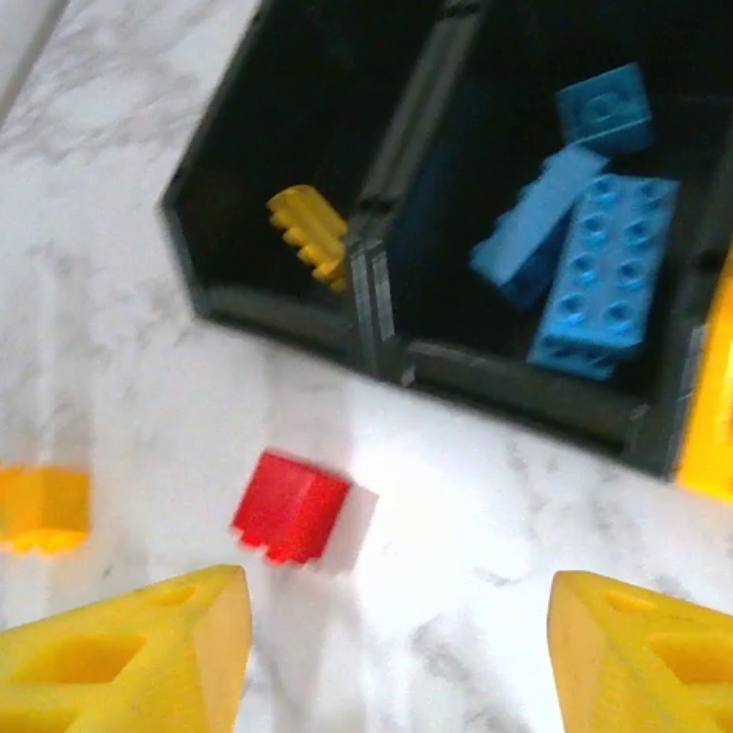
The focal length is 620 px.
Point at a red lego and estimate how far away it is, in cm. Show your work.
Pixel: (290, 506)
Opposite edges: (268, 560), (307, 464)
Span in the image = sqrt((307 - 268)**2 + (560 - 464)**2) = 104 px
Real span ~ 4.4 cm
Depth = focal length * real span / span in the image = 620 * 4.4 / 104 = 26.2 cm
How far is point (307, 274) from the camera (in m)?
0.336
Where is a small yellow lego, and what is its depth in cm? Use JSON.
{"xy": [314, 227], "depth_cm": 30.3}
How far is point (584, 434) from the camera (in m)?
0.215
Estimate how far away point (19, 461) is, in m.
0.399
